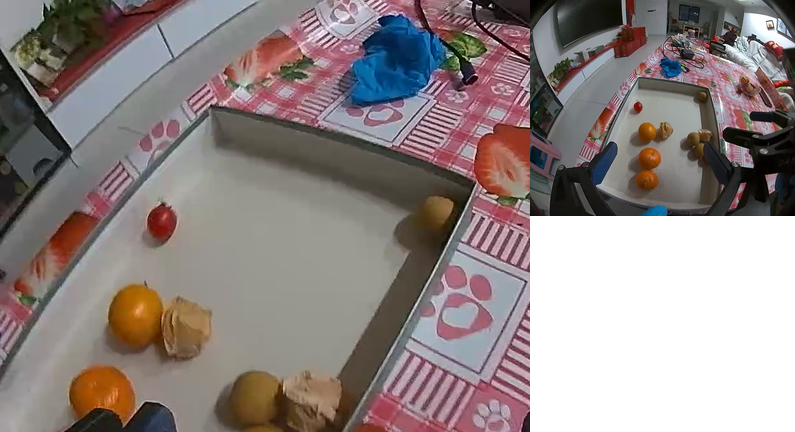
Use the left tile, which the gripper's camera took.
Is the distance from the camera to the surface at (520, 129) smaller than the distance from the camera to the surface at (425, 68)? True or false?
True.
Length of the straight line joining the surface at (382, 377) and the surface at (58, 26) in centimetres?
170.2 cm.
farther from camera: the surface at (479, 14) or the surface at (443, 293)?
The surface at (479, 14).
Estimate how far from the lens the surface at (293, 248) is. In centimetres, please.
25.2 cm.
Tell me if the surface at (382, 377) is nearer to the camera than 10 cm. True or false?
False.
